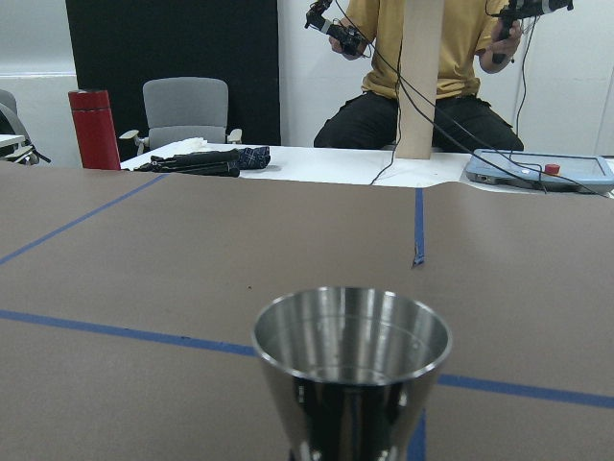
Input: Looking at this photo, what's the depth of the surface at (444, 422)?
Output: 25.1 centimetres
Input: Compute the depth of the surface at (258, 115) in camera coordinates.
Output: 243.0 centimetres
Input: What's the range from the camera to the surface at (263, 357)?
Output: 19.9 centimetres
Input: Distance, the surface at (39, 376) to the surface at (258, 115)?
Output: 226.5 centimetres
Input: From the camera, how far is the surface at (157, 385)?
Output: 28.0 centimetres
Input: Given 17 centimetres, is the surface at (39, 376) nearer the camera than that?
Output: no
